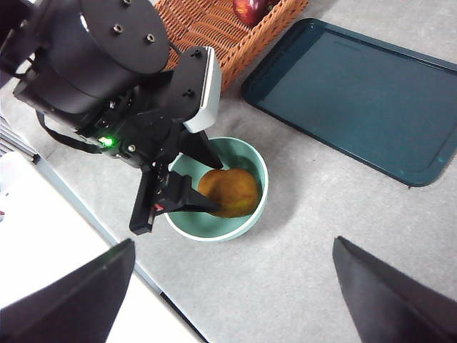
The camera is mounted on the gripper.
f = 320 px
Depth to the dark teal rectangular tray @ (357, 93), please.
1: 11.2 inches 2: 30.9 inches 3: 15.7 inches 4: 22.1 inches

3: 15.7 inches

Do I correct left or right to get aligned with the dark teal rectangular tray?
1: left 2: right

2: right

